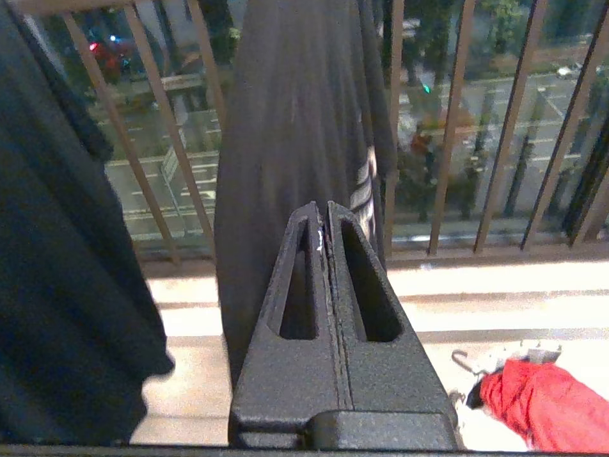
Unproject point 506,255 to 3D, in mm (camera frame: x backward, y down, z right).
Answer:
(-1171, 73, 558)

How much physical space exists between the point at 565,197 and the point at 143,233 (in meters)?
1.196

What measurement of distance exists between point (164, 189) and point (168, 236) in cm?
17.4

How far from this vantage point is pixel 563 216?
115.9 cm

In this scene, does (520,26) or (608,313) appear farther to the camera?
(608,313)

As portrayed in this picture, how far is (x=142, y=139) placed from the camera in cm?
104.7

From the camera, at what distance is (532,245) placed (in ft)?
3.798

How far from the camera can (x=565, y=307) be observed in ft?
4.038

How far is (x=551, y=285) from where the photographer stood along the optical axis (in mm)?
1131

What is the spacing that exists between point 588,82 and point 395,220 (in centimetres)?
53.8

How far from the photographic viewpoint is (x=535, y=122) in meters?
0.971

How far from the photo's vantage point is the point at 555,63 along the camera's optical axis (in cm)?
88.0

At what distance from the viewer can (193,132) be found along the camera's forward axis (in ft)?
3.399

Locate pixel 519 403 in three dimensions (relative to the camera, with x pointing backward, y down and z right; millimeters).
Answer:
(-847, 352, 432)

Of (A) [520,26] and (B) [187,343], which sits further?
(B) [187,343]

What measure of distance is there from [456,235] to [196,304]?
79.7cm

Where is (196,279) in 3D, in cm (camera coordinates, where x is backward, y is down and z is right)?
(-126.0, 15.5, -33.4)

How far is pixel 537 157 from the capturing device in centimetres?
103.1

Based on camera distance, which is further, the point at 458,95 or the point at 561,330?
the point at 561,330

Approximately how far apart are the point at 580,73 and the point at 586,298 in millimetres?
638

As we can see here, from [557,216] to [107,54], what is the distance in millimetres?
1206
